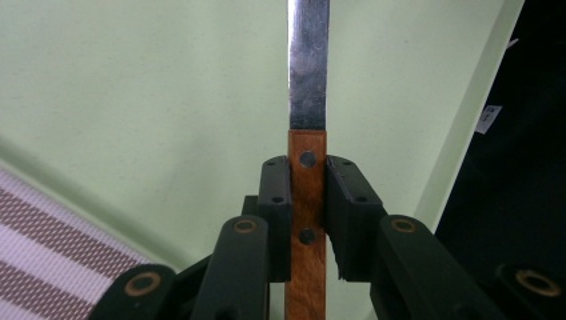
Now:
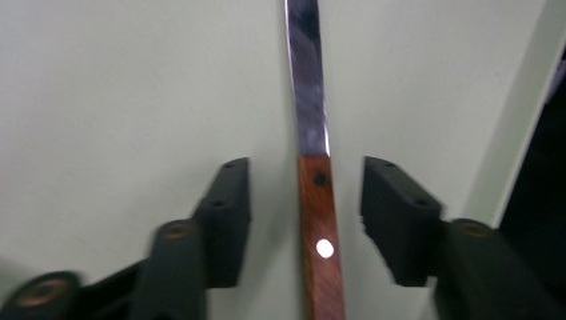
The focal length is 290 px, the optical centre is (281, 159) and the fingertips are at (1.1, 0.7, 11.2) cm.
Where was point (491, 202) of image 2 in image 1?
[439, 195]
